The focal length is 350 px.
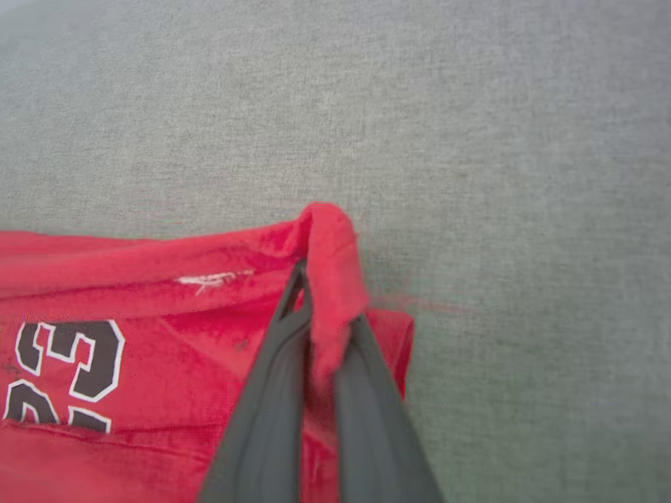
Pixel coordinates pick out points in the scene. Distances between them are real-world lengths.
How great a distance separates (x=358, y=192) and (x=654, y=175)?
0.12 m

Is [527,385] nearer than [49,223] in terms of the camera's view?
Yes

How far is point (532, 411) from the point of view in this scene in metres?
0.12

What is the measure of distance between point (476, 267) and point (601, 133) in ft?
0.26

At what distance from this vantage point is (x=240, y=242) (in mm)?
142

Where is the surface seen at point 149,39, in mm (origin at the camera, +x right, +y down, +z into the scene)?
(-137, -157, 239)

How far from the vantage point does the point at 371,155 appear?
0.539 feet

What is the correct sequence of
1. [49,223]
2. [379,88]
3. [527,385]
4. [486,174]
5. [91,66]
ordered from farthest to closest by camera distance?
[91,66] → [49,223] → [379,88] → [486,174] → [527,385]

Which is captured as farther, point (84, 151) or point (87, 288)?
point (84, 151)

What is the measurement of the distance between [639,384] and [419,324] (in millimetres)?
77

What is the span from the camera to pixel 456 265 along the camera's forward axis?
0.466ft

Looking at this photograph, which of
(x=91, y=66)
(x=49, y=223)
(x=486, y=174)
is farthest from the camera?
(x=91, y=66)

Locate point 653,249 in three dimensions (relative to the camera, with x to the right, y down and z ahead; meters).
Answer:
(0.118, -0.001, 0.129)

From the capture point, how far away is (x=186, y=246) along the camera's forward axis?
14.6 cm

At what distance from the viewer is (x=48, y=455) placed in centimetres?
15.3

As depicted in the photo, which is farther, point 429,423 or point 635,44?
point 635,44

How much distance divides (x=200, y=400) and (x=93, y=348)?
0.235 ft

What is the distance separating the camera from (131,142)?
0.678 ft

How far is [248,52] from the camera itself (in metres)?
0.21

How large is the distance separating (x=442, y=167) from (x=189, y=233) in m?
0.13

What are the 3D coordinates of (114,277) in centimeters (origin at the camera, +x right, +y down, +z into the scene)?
(-10.8, 1.3, 15.9)

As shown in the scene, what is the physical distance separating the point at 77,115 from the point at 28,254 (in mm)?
107

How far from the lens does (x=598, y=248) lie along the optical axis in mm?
133
